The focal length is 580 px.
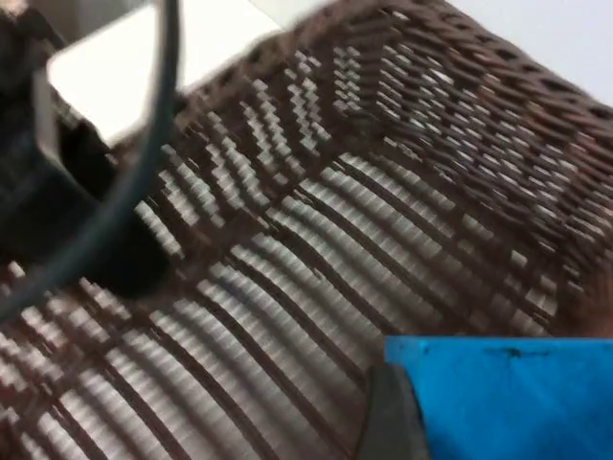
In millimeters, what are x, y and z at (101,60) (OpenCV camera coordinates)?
(-208, -189, 599)

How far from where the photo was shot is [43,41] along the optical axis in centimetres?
19.5

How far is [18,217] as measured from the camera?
0.539ft

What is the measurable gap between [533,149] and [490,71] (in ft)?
0.134

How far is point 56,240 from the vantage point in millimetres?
161

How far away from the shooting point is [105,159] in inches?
8.24

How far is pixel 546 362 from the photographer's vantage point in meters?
0.096

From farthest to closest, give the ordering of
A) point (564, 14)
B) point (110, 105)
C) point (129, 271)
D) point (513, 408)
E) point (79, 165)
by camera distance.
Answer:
point (110, 105), point (564, 14), point (129, 271), point (79, 165), point (513, 408)

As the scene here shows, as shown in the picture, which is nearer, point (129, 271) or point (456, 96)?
point (129, 271)

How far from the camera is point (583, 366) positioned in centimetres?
9.6

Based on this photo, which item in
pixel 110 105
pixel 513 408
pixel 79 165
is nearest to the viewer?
pixel 513 408

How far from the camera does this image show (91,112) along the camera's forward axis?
0.565m

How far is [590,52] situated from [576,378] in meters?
0.315

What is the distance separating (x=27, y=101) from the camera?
17.9 centimetres

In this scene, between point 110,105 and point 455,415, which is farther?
point 110,105

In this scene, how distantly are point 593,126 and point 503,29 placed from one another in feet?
0.571

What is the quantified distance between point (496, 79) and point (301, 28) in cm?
9.3

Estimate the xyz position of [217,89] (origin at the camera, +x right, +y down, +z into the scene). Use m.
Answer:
(-0.041, -0.074, 0.274)

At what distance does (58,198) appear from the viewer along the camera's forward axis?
16.4 cm

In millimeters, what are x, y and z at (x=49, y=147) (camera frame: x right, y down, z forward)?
(-75, -29, 172)

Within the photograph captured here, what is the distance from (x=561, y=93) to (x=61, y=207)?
205 mm

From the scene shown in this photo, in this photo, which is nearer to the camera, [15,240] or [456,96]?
[15,240]

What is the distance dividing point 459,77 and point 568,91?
0.050 m
